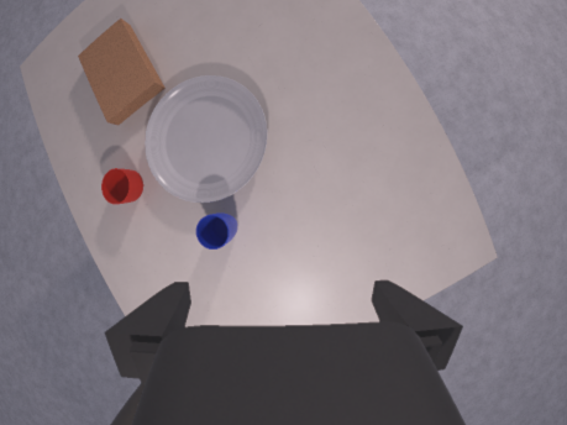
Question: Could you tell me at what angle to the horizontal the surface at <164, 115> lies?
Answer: around 29°

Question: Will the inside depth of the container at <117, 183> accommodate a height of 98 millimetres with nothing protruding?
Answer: no

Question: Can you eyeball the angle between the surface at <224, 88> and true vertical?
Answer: around 59°

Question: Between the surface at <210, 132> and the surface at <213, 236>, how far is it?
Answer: around 183 millimetres

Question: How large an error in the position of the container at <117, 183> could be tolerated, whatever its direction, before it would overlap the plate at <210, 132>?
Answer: around 36 millimetres

